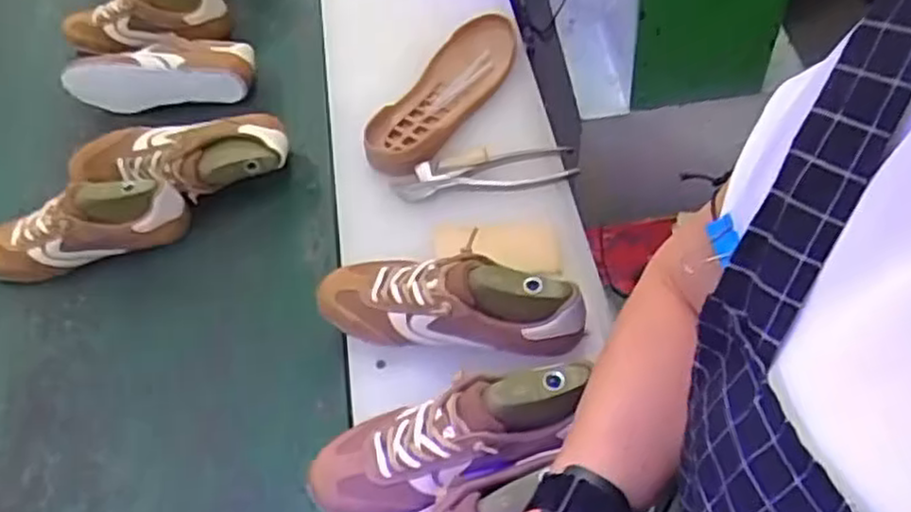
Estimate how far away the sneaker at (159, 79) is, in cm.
96.9
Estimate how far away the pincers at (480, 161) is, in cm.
77.7
